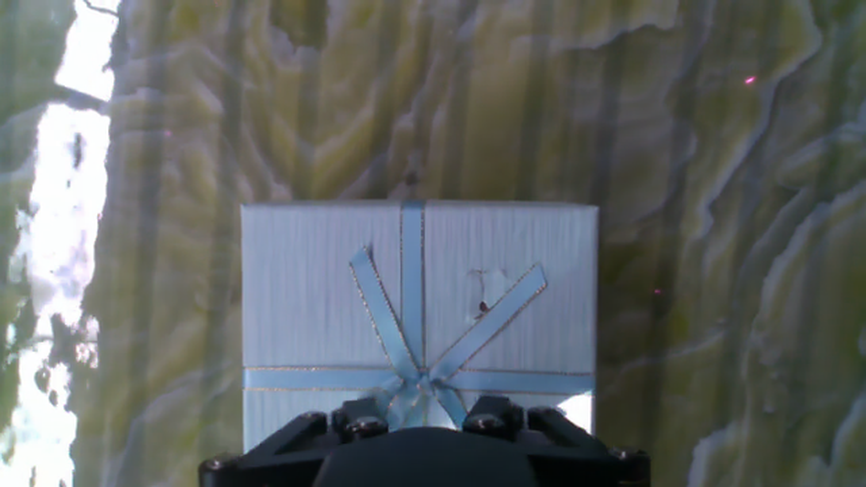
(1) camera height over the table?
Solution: 0.325 m
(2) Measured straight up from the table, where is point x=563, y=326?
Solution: 0.086 m
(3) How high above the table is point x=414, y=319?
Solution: 0.077 m
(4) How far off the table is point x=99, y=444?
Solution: 0.000 m
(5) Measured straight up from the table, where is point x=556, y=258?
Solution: 0.083 m
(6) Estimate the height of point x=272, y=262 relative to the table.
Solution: 0.075 m
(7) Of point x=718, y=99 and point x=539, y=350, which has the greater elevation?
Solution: point x=539, y=350
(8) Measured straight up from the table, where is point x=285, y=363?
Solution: 0.074 m
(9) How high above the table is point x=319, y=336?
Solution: 0.075 m
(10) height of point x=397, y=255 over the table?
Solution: 0.076 m
